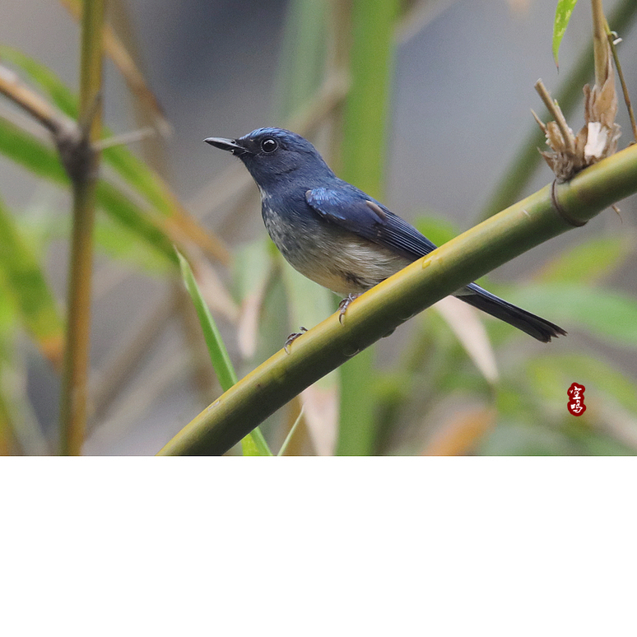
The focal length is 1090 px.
**Work out how far the green leaf near <219, 355> is from the blue flycatcher near <343, 226>. In mm, please.**
81 mm

**Which one is less deep in the scene, the blue flycatcher or the green leaf near <219, 355>?**
The green leaf

**Taking depth into account, what's the distance between the spot at <441, 2> and the spot at <67, 412> in mm?**
273 mm

**please estimate depth for the spot at <560, 132>
In mm, please.**
273 mm

**How far does the camera sit from the spot at <441, 2> in mm?**
525 mm

